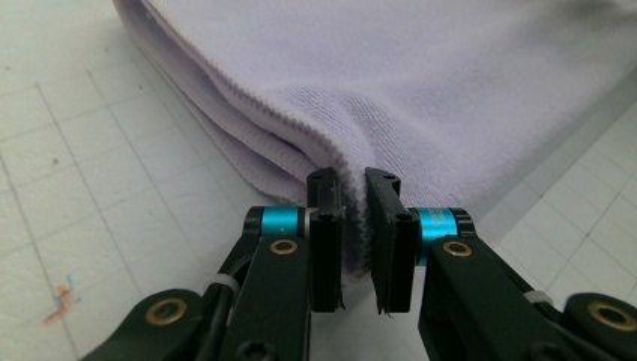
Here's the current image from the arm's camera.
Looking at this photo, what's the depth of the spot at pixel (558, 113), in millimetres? 186 mm.
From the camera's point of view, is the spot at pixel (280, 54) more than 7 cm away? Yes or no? Yes.
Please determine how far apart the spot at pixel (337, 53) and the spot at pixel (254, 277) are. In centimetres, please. 14.8 cm.
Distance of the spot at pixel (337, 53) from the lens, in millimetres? 178 mm.
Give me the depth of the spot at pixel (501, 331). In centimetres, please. 5.0 cm.
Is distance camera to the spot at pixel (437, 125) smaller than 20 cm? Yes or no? Yes.
